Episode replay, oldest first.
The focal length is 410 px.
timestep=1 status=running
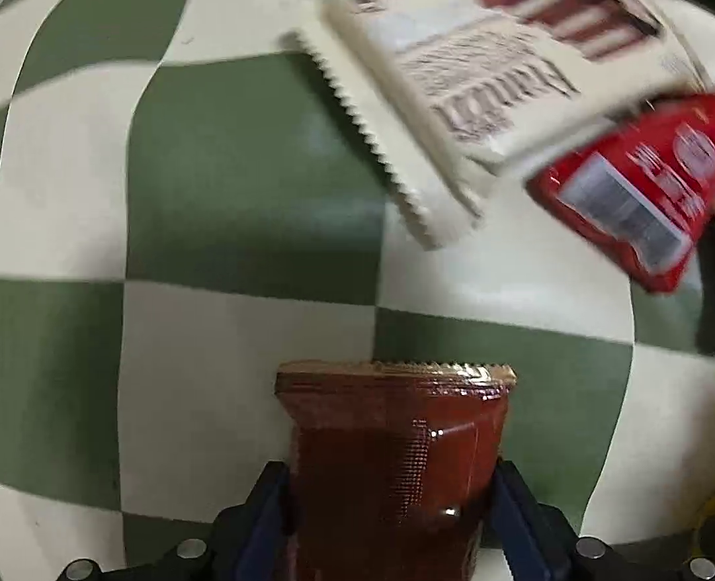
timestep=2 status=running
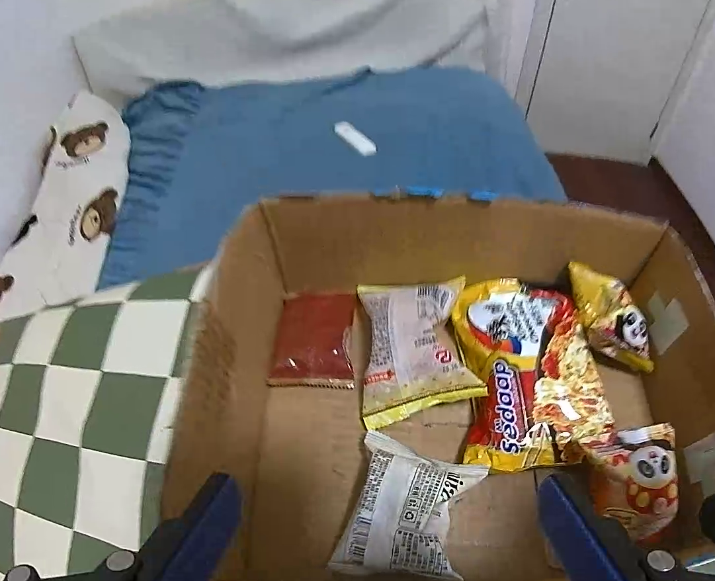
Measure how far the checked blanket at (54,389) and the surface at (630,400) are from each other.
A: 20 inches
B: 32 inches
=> A
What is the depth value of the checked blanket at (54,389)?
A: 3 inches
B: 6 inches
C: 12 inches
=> C
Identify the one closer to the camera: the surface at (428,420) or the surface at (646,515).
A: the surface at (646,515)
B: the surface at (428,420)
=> A
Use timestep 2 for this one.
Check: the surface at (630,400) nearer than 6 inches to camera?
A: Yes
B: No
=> B
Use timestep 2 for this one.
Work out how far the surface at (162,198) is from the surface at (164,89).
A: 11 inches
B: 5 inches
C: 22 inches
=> C
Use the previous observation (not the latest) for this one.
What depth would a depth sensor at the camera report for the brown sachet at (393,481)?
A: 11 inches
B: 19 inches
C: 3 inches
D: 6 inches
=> C
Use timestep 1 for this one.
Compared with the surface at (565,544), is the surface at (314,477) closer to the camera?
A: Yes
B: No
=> B
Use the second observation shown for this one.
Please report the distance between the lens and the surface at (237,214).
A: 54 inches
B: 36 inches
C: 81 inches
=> B
